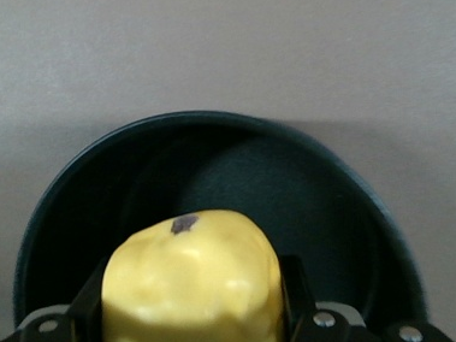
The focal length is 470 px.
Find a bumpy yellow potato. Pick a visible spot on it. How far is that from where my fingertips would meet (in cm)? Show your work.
Where the fingertips would meet: at (200, 278), depth ≈ 16.4 cm
Bumpy yellow potato: at (193, 287), depth ≈ 12.5 cm
Forward = object depth - fingertip depth = 12.5 - 16.4 = -3.9 cm
Right of the fingertips ≈ 0.0 cm
Down from the fingertips ≈ -1.2 cm
Distance = √(forward² + right² + down²) = √((-3.9)² + 0.0² + (-1.2)²) = 4.1 cm
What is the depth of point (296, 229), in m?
0.256
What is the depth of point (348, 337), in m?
0.108
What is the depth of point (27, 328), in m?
0.113
